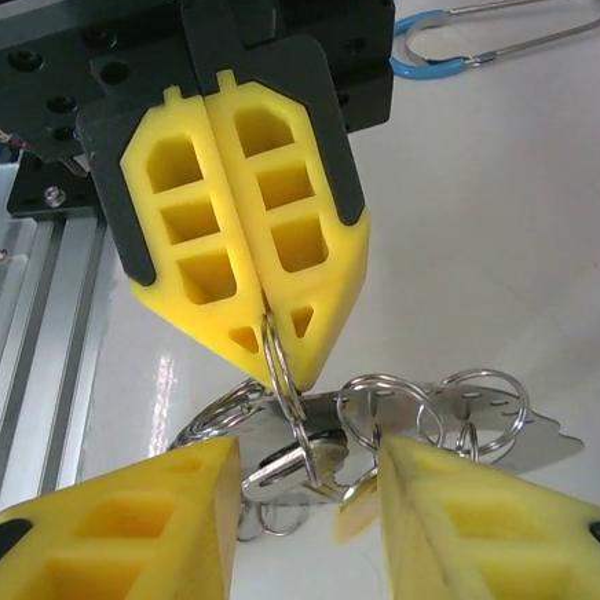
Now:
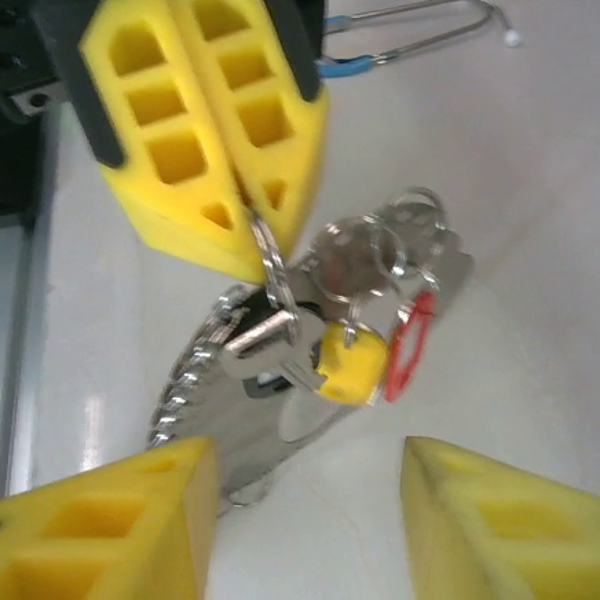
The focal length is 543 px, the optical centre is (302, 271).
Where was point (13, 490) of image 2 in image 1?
[62, 475]
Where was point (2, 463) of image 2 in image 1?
[55, 447]
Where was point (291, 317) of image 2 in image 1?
moved
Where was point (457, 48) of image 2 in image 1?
[566, 51]
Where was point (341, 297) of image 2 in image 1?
moved
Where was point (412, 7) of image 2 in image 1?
[520, 1]
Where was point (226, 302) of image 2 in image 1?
moved
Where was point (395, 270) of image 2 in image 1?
moved
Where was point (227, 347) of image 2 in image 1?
moved
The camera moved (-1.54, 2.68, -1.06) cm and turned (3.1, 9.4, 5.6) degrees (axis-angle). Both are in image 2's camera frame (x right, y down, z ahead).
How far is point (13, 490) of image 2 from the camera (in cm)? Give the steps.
Same point in image 1: (62, 475)
Lens distortion: small
Without the rotation = (62, 475) rotated by (-3.1, -9.4, -5.6) degrees = (-36, 560)
Parallax in y = 560 - 490 = 70 px
Pixels from centre = 560 - 271 = 289 px
Depth = (focal length * move down - pixels from centre * move ahead) / parallax = (543 * 2.68 - 289 * (-1.06)) / 70 = (1455.24 - (-306.34)) / 70 = 1761.58 / 70 = 25.2 cm
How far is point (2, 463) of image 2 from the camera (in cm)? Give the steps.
Same point in image 1: (55, 447)
Lens distortion: small
Without the rotation = (55, 447) rotated by (-3.1, -9.4, -5.6) degrees = (-46, 529)
Parallax in y = 529 - 463 = 66 px
Pixels from centre = 529 - 271 = 258 px
Depth = (focal length * move down - pixels from centre * move ahead) / parallax = (543 * 2.68 - 258 * (-1.06)) / 66 = (1455.24 - (-273.48)) / 66 = 1728.72 / 66 = 26.2 cm
